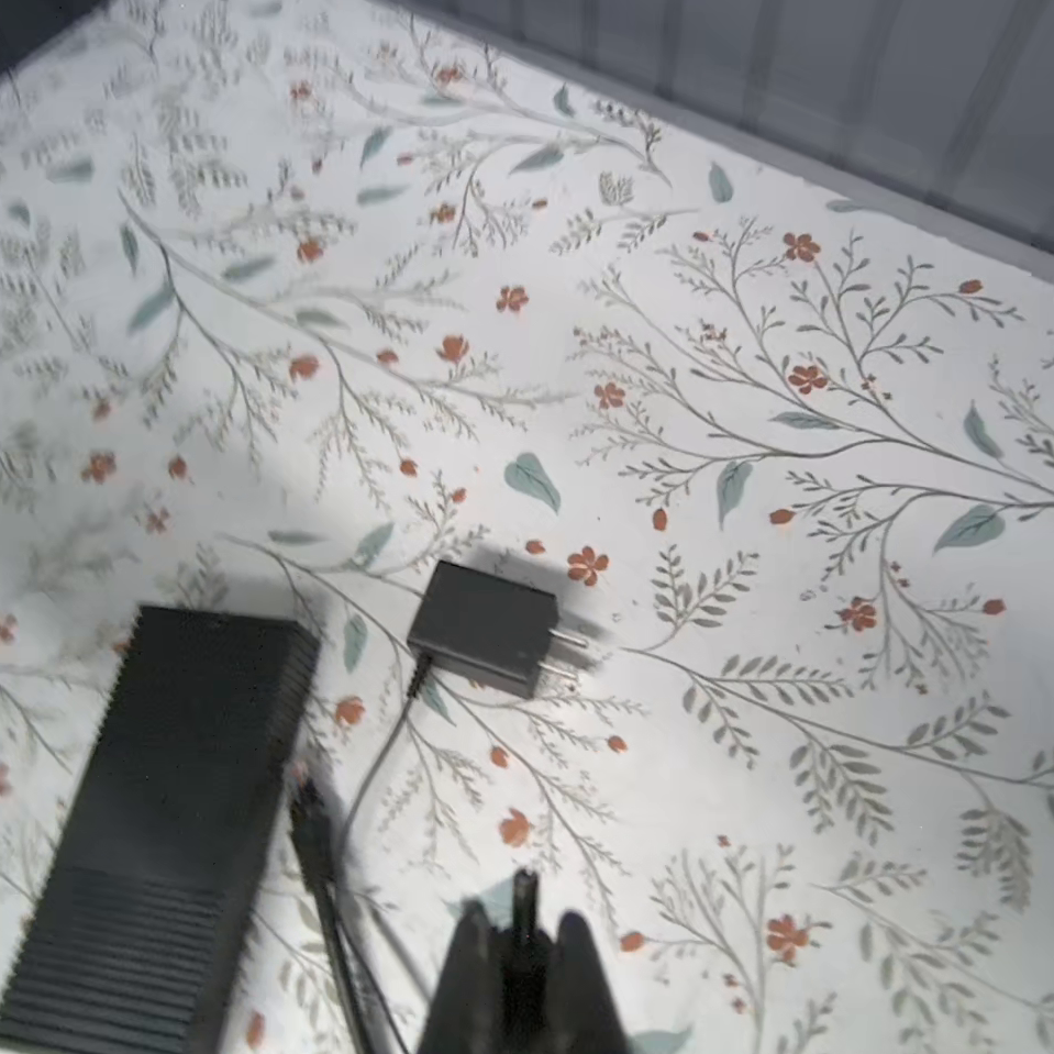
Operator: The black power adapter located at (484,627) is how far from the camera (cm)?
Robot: 27.5
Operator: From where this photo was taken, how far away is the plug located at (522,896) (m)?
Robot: 0.093
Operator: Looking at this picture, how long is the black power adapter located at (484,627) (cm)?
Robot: 5.2
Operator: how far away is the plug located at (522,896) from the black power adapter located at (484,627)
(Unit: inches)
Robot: 7.2
